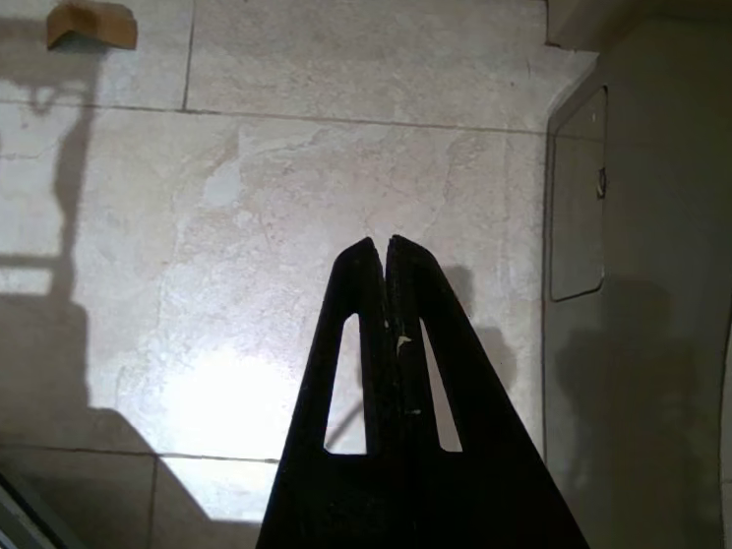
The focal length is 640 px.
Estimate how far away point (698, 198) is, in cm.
35.5
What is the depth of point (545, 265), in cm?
59.5
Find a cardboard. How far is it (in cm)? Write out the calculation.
Position in the image: (102, 20)
Opposite edges: (46, 21), (136, 21)
Apparent size = 136 - 46 = 90 px
Real size ~ 8.4 cm
Depth = focal length * real size / apparent size = 640 * 8.4 / 90 = 59.7 cm
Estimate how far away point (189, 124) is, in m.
0.63
